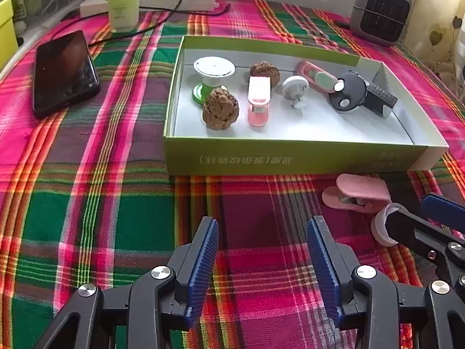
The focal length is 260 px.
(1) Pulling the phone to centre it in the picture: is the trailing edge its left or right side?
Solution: Left.
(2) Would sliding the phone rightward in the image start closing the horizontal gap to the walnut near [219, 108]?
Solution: Yes.
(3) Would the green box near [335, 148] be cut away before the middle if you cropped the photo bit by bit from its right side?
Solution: Yes.
